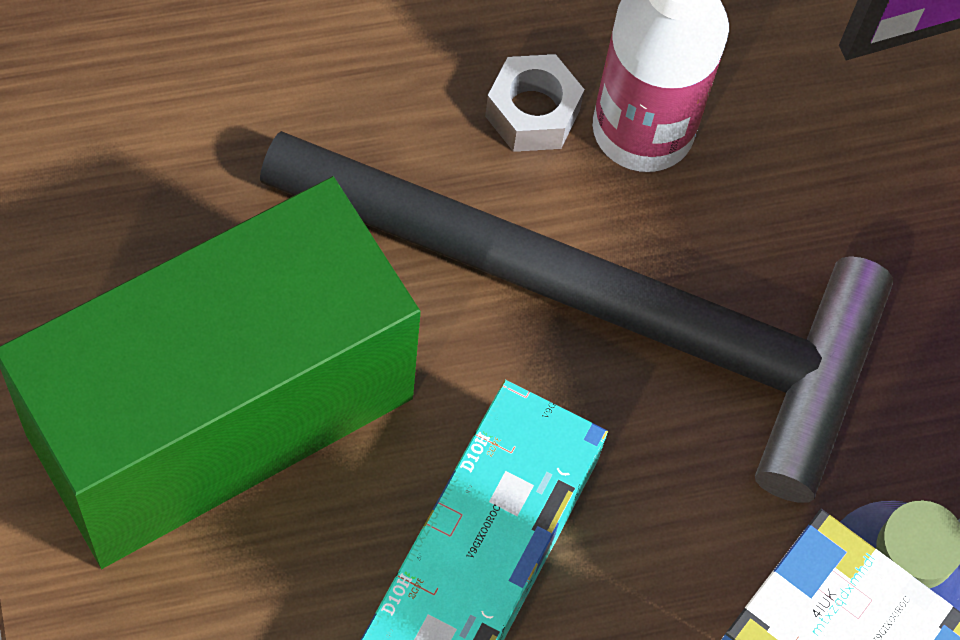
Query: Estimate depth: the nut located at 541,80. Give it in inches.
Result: 39.2
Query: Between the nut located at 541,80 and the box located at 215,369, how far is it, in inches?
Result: 9.6
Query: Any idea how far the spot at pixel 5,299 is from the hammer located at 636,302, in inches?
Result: 10.9
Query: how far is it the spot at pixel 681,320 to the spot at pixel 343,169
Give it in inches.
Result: 6.4
